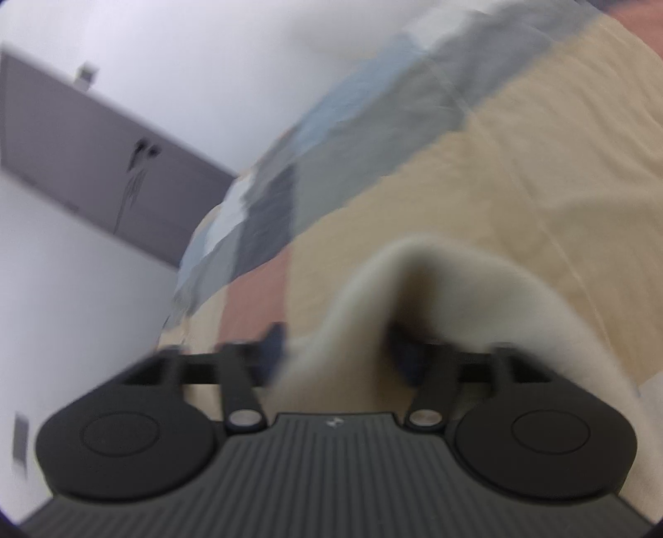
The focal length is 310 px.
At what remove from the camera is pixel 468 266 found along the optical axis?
0.366 feet

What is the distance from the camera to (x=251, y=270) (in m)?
0.465

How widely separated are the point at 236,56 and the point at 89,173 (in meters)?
1.023

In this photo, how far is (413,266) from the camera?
0.387ft

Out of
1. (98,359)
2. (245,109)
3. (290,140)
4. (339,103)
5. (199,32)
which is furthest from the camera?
(98,359)

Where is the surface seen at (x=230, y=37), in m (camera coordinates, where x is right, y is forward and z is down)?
(-0.350, 0.786, -0.711)

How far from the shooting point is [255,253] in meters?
0.478

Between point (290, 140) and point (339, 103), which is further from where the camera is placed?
point (290, 140)

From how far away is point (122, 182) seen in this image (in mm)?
1243

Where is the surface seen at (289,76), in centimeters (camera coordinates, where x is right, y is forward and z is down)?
(-16.2, 92.7, -60.7)

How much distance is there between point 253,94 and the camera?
0.974 metres

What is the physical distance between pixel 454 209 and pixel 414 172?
67 mm

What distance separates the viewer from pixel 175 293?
797 mm

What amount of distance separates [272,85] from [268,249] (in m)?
0.779

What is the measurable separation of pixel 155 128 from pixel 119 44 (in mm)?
416

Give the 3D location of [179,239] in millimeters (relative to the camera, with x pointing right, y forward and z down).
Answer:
(-901, 1605, -73)

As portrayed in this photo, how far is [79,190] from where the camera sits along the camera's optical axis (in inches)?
48.90

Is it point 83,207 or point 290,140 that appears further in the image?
point 83,207

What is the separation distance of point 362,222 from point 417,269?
175mm

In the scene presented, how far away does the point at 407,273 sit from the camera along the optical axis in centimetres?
11.8

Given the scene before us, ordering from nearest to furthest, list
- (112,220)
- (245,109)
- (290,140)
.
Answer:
(290,140)
(245,109)
(112,220)

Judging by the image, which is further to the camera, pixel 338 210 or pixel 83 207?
pixel 83 207

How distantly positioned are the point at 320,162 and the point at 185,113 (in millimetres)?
901
